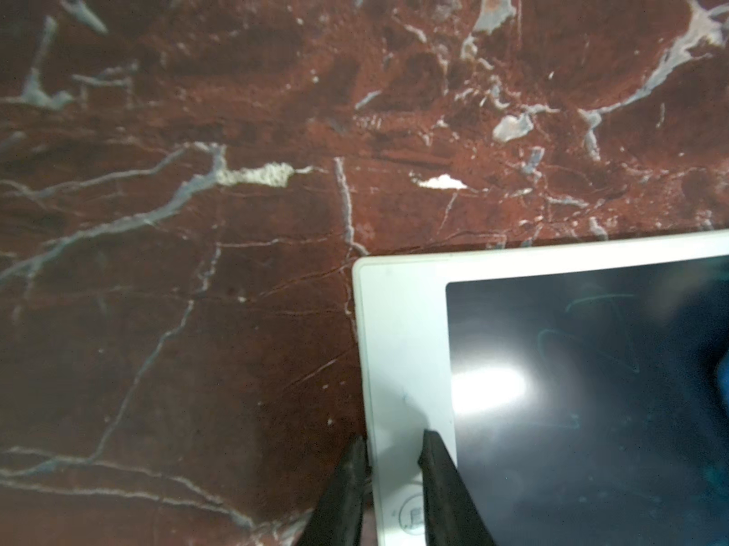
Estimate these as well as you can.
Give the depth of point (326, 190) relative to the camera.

9.0 centimeters

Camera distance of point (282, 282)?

9.2 centimeters

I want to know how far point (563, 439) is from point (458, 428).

3.8 centimeters

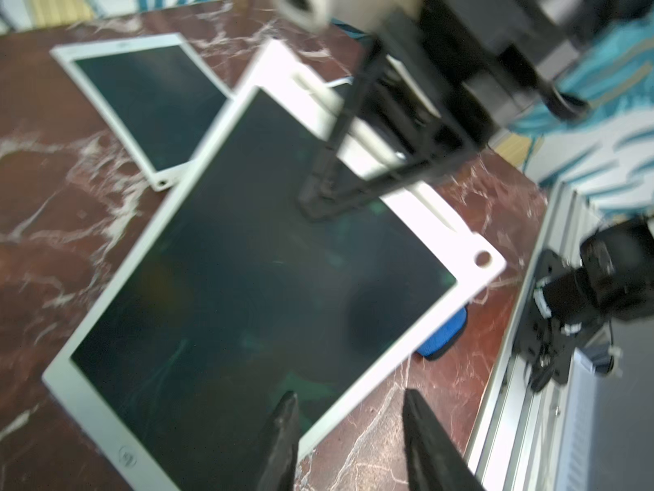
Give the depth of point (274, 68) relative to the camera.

14.1 centimeters

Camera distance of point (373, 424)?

25.9 centimeters

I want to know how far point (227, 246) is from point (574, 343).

42.6 centimeters

